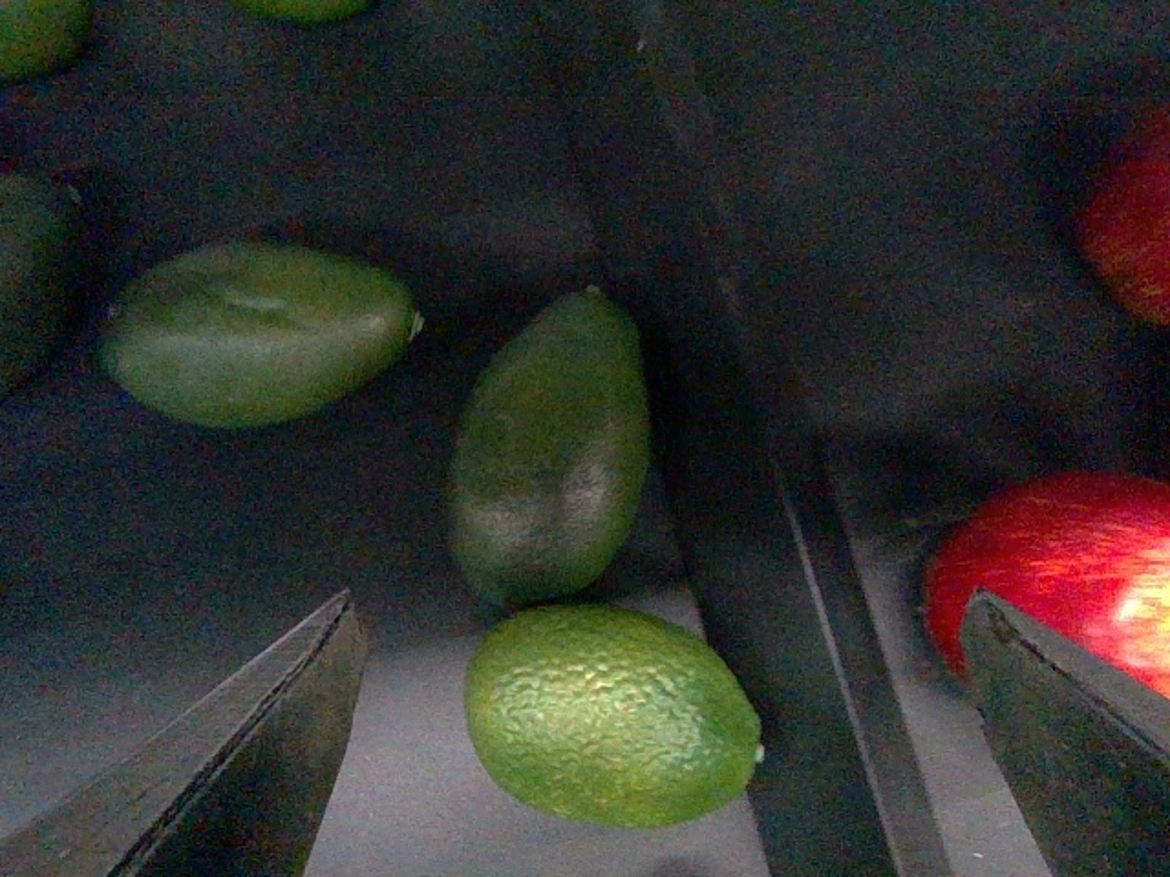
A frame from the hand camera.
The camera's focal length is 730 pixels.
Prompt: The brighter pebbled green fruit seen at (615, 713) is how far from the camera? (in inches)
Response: 7.0 in, roughly.

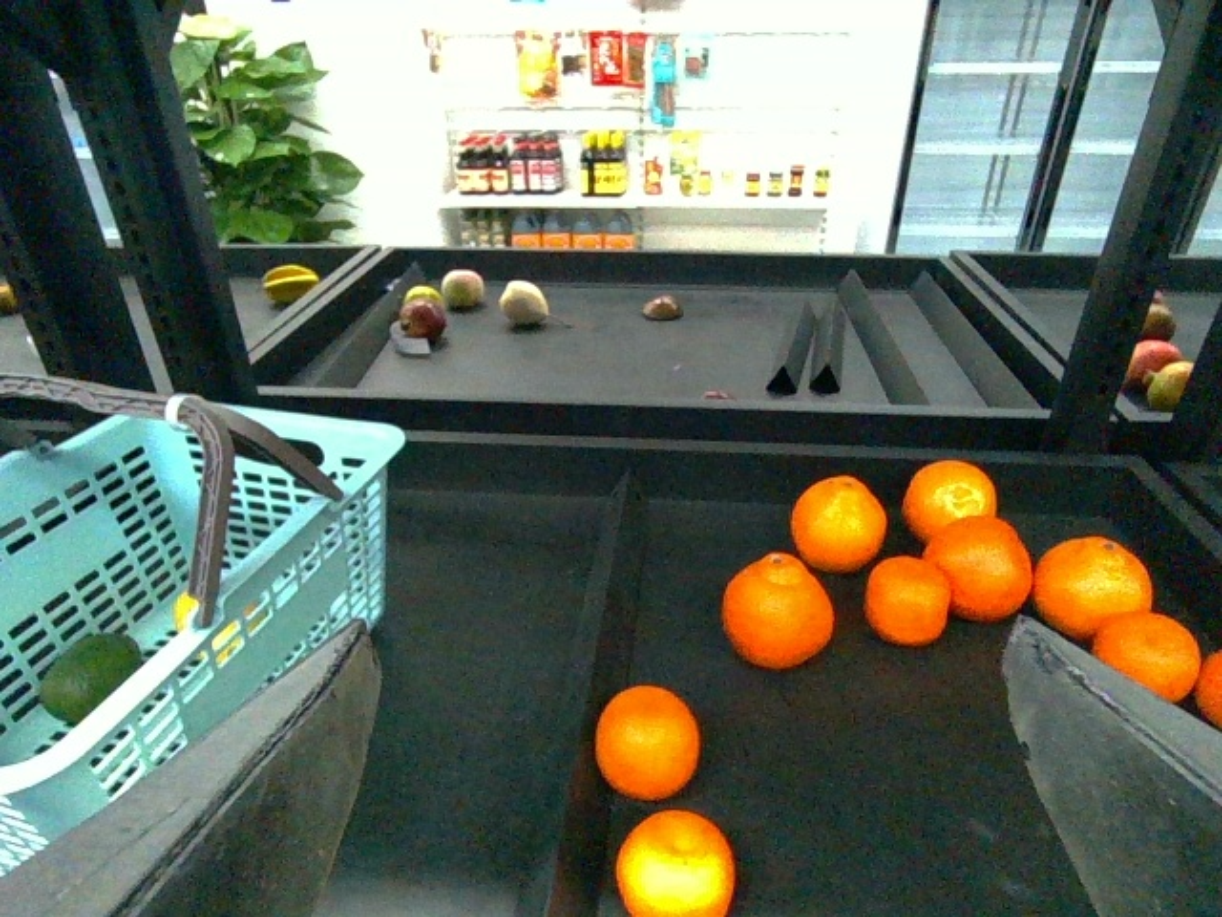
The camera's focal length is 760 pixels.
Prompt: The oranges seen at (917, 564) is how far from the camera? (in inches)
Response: 27.2 in, roughly.

